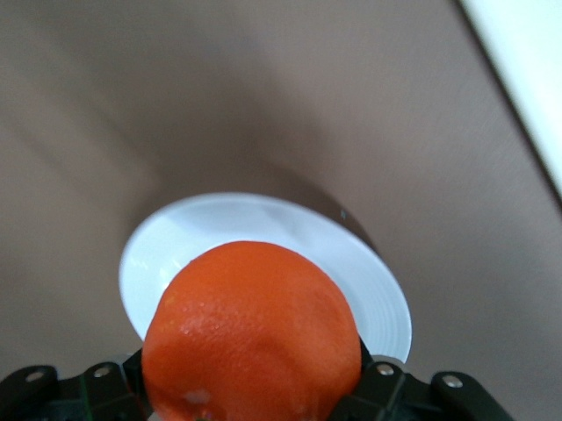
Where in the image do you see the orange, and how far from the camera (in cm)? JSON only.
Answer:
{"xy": [253, 333], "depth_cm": 9.9}

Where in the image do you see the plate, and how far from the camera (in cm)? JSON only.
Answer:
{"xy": [369, 290], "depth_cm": 23.3}

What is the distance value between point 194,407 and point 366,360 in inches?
2.34

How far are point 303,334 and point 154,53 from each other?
7.31 inches

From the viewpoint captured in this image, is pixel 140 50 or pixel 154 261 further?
pixel 154 261

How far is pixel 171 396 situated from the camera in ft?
0.331

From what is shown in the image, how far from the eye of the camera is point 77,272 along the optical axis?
0.313 m

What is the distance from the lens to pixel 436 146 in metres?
0.194

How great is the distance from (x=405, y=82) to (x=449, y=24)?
0.106 ft

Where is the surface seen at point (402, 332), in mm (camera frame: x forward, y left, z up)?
(239, -84, -84)

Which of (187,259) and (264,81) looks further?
(187,259)

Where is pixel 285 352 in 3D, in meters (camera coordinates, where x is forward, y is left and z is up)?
(0.099, -0.001, -0.040)

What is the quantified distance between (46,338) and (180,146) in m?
0.311

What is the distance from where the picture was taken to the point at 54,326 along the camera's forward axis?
366mm

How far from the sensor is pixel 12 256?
0.321 meters

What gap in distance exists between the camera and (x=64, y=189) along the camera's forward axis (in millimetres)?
267

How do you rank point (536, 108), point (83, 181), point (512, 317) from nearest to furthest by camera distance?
1. point (536, 108)
2. point (512, 317)
3. point (83, 181)

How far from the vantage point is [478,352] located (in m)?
0.260

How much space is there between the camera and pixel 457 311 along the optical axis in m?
0.246
